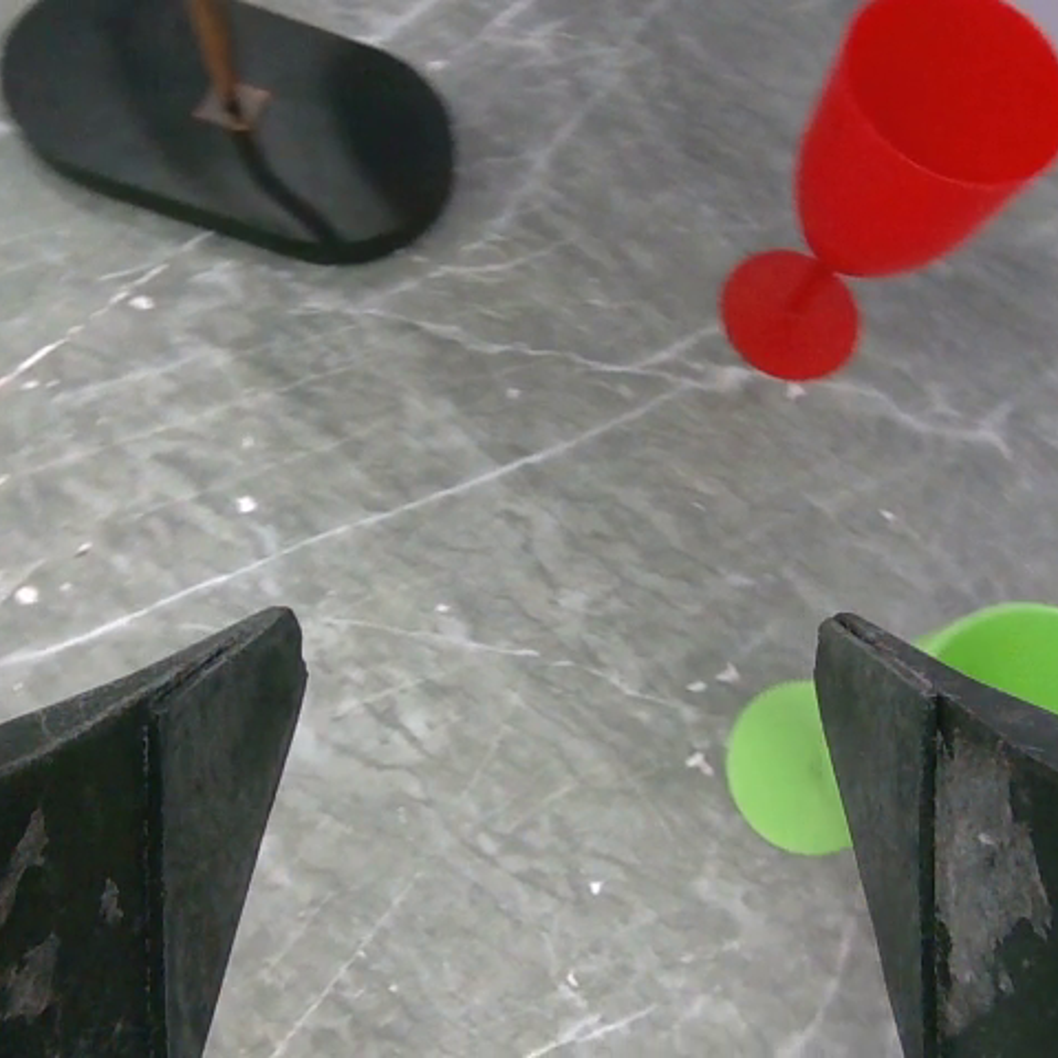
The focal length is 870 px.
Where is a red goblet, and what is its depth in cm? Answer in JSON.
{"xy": [944, 104], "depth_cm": 33.1}
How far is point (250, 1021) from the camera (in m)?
0.327
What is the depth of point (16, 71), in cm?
40.7
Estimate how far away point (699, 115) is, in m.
0.476
